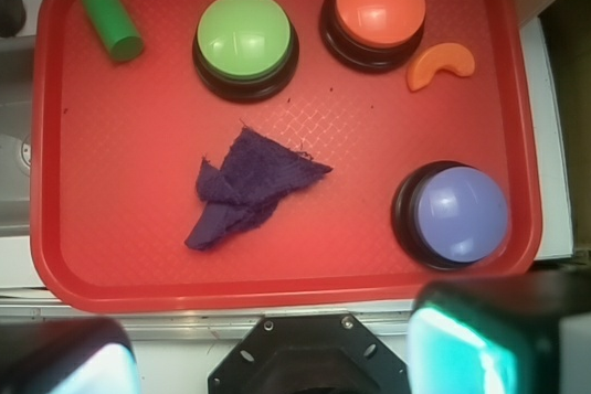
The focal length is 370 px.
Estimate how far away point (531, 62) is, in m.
0.316
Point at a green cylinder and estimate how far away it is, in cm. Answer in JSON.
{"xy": [109, 17], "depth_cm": 28.3}
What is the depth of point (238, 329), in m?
0.292
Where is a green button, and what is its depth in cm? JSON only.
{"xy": [244, 27], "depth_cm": 27.6}
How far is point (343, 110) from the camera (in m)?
0.301
